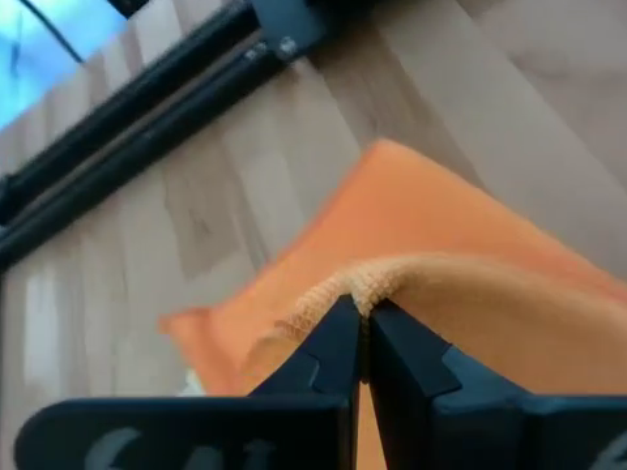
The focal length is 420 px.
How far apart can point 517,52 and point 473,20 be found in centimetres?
3.5

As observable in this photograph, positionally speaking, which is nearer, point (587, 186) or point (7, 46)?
point (587, 186)

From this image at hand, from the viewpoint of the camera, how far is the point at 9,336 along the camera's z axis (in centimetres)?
32.3

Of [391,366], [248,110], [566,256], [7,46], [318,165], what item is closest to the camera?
[391,366]

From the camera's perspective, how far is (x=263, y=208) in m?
0.25

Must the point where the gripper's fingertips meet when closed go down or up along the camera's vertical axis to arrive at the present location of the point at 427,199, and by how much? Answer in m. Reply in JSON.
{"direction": "up", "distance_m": 0.037}

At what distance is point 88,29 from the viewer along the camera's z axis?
7.004ft

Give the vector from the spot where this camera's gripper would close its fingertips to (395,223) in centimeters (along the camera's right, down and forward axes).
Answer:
(2.8, -2.6, 9.5)

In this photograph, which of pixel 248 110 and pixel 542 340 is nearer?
pixel 542 340

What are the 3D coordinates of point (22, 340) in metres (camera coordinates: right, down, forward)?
(-0.216, 0.078, 0.314)

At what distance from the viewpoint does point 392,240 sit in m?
0.20

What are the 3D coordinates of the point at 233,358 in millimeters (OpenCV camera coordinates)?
(-41, 63, 215)

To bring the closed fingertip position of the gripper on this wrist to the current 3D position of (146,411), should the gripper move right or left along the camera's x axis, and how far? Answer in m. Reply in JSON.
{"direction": "left", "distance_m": 0.026}

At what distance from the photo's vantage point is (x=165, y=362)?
0.803ft

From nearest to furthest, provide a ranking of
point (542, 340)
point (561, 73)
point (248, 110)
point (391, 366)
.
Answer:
point (391, 366), point (542, 340), point (561, 73), point (248, 110)

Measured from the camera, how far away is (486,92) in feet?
0.69

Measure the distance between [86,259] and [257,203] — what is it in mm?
151

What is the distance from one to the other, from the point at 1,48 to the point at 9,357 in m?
3.53

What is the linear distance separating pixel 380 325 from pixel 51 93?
48.6cm

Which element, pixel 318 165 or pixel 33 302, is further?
pixel 33 302

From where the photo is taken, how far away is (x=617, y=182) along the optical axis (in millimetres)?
168

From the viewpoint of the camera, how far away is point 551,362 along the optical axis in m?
0.14

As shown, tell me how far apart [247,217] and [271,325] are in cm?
7.2

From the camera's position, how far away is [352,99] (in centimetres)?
24.8

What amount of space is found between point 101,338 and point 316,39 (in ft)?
0.76

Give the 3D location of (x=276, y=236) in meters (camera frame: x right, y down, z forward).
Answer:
(-0.021, 0.001, 0.239)

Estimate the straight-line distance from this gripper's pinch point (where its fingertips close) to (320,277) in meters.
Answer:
0.10
